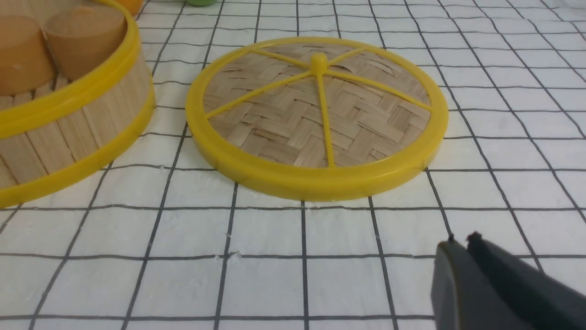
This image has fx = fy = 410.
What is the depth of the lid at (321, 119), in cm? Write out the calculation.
True size ≈ 21.1 cm
Opposite edges: (187, 119), (447, 119)
Size in pixels = 447 - 187 = 260 px
Distance = focal length × true size / size in pixels = 410 × 21.1 / 260 = 33.3 cm
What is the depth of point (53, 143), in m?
0.28
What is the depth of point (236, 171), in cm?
30.3
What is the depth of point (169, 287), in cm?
25.1
